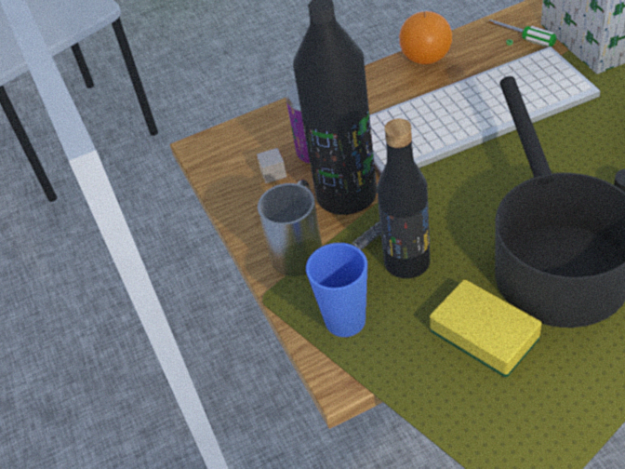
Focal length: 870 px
[INFO] measured depth of the cup near (339, 273): 106.3 centimeters.
[INFO] est. distance the cup near (339, 273) to pixel (405, 164): 16.2 centimeters.
[INFO] 3D dist the pot near (564, 237) to the bottle near (403, 206): 24.7 centimeters.
[INFO] the bottle near (403, 206) observed depth: 102.2 centimeters.
[INFO] distance between pixel (390, 246) and pixel (347, 144): 14.4 centimeters.
[INFO] farther one between pixel (82, 328) and the pot near (564, 237): Pixel (82, 328).
[INFO] camera depth of pixel (392, 185): 101.2 centimeters.
